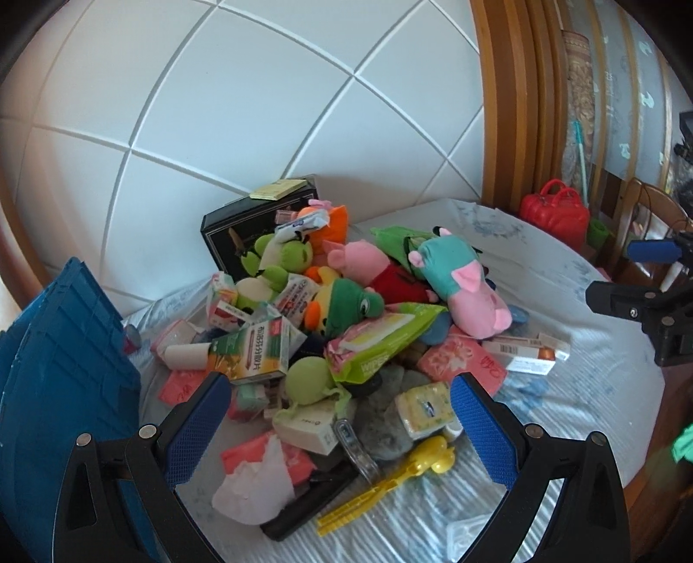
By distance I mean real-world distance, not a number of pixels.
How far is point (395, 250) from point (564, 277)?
1.457 ft

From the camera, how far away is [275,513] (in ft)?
0.792

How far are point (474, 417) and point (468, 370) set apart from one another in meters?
0.271

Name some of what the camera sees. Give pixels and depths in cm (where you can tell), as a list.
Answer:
- white box [306, 429]: 26.7 cm
- blue container [65, 368]
- yellow clip toy [427, 466]: 26.5 cm

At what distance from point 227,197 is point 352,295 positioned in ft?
1.527

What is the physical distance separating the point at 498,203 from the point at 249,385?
0.977 metres

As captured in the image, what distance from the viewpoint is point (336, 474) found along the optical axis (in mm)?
278

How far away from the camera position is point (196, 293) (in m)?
0.663

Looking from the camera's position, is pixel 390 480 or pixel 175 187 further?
pixel 175 187

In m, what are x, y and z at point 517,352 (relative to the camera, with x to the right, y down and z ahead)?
(0.272, 0.087, 0.343)

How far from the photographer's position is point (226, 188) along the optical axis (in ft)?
1.976

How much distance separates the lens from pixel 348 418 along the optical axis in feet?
0.987

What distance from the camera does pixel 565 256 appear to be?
1.746 feet

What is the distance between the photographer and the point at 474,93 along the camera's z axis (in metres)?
0.637

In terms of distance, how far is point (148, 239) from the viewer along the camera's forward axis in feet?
1.917

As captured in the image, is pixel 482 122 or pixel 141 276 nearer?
pixel 141 276

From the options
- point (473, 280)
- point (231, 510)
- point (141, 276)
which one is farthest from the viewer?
point (141, 276)

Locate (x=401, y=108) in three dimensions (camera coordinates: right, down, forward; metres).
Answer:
(0.172, -0.545, 0.622)
